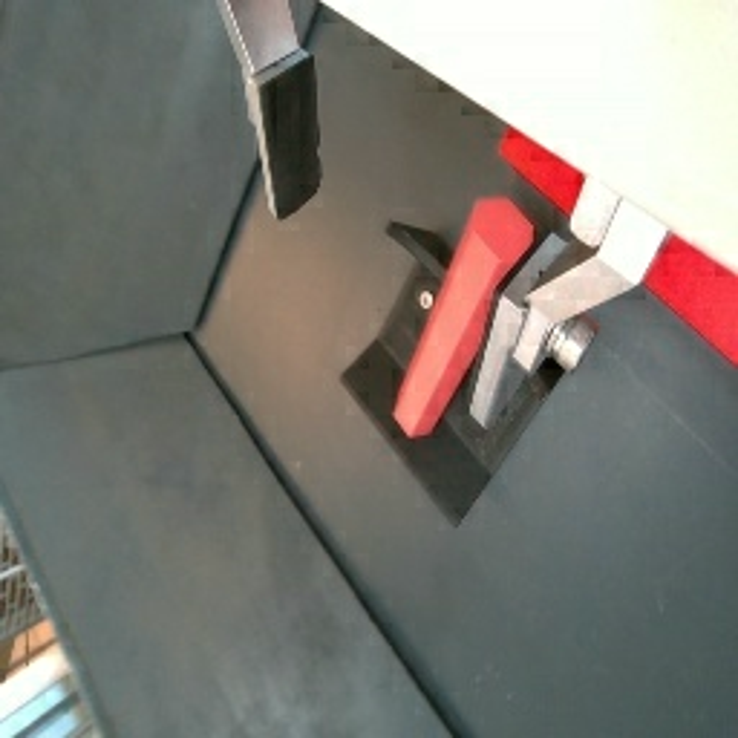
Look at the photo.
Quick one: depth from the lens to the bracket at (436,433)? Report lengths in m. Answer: 0.335
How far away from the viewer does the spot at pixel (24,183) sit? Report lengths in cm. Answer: 39.7
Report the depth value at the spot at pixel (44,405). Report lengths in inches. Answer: 17.8
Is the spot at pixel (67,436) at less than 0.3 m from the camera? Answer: no
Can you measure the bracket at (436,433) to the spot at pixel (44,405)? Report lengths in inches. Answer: 15.6
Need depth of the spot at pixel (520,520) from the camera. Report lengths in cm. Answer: 32.6
